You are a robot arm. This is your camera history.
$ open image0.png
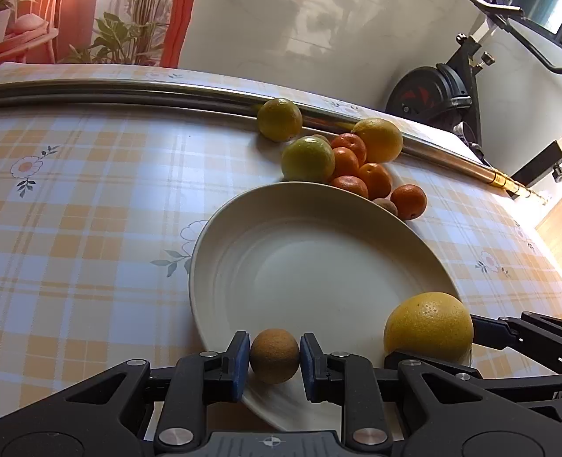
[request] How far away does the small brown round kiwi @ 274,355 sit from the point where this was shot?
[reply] 132 millimetres
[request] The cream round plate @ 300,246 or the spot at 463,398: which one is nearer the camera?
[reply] The spot at 463,398
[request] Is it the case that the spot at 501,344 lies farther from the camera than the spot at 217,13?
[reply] No
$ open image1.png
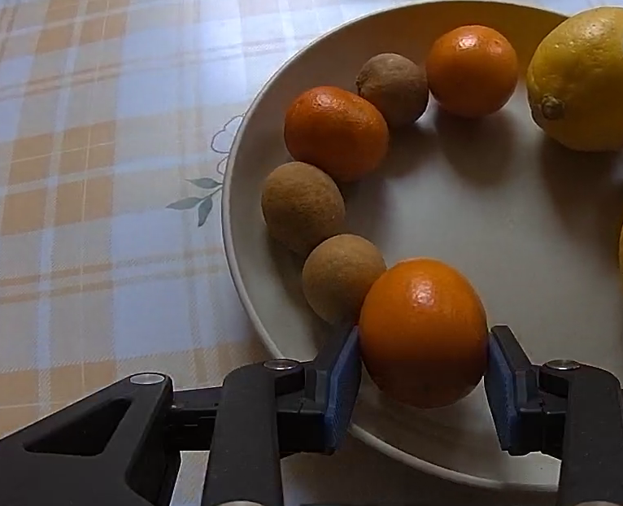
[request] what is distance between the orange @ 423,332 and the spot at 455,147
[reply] 110 millimetres
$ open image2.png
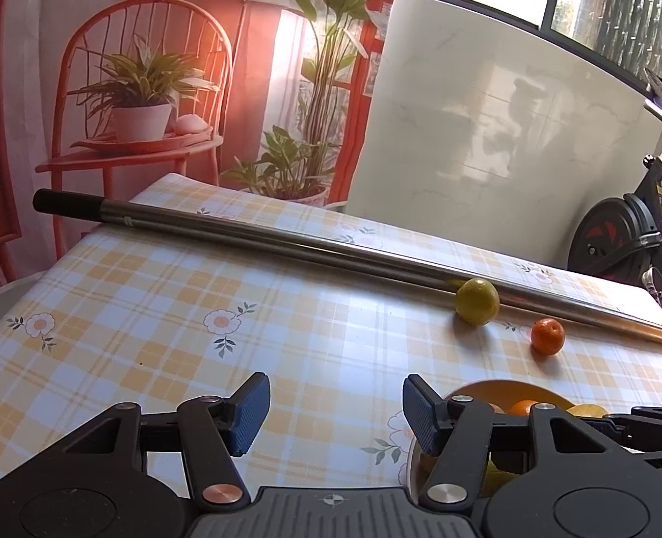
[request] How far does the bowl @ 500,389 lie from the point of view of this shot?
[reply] 270 millimetres
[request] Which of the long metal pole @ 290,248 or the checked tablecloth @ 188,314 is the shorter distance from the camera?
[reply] The checked tablecloth
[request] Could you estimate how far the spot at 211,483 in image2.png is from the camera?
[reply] 61 millimetres
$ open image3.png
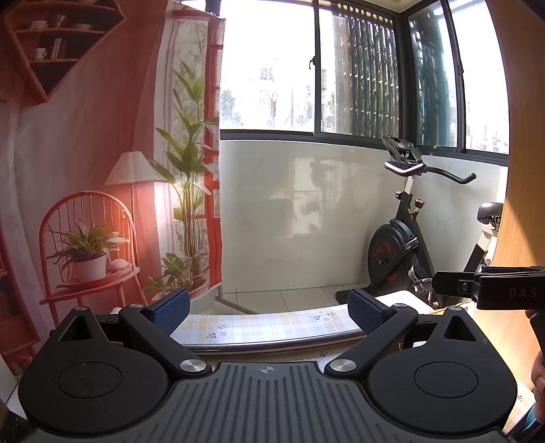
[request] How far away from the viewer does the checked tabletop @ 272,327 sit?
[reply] 603 millimetres
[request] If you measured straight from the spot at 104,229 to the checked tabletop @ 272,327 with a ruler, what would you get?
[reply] 707 millimetres
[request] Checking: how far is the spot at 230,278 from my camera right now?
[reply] 1640 millimetres
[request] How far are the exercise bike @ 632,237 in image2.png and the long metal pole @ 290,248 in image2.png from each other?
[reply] 1235 millimetres
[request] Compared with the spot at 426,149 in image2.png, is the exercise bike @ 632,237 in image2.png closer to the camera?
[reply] Yes
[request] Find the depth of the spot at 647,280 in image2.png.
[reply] 738 millimetres
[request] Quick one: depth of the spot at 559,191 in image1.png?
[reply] 211 millimetres
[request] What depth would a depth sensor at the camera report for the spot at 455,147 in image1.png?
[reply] 222 millimetres
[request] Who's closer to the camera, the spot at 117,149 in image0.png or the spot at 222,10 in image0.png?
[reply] The spot at 117,149 in image0.png
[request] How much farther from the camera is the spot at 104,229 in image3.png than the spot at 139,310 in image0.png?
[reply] 648 millimetres
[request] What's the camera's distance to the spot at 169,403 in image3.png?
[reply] 45 millimetres
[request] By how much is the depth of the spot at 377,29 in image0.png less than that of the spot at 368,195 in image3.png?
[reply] 344 millimetres
